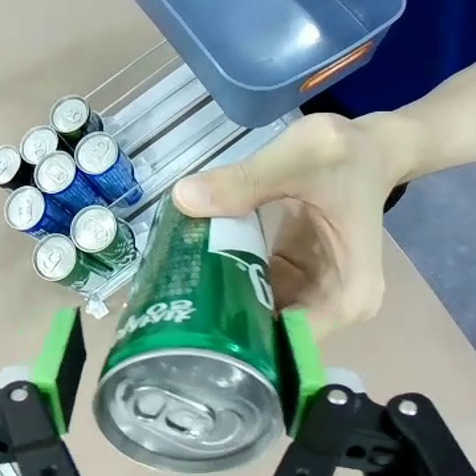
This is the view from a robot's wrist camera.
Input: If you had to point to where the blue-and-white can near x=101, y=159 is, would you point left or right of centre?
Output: left
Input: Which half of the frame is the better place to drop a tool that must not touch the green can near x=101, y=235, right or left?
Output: right
